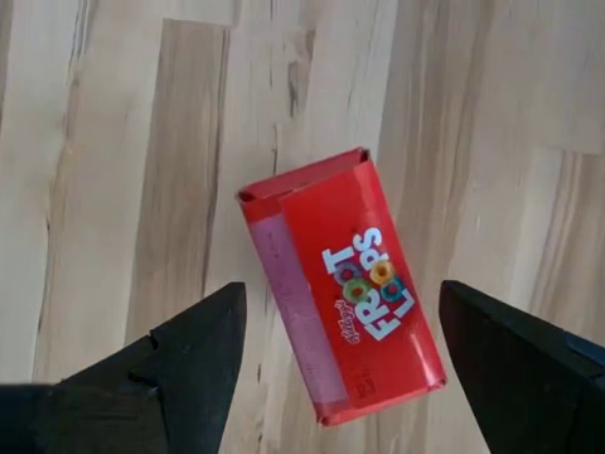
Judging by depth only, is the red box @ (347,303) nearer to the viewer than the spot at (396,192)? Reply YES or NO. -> YES
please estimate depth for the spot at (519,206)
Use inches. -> 9.2 in
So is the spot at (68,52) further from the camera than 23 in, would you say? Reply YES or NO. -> NO
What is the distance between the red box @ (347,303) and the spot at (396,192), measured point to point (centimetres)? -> 13.7 cm
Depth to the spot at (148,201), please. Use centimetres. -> 24.1 cm
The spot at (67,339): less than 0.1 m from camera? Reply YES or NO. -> NO
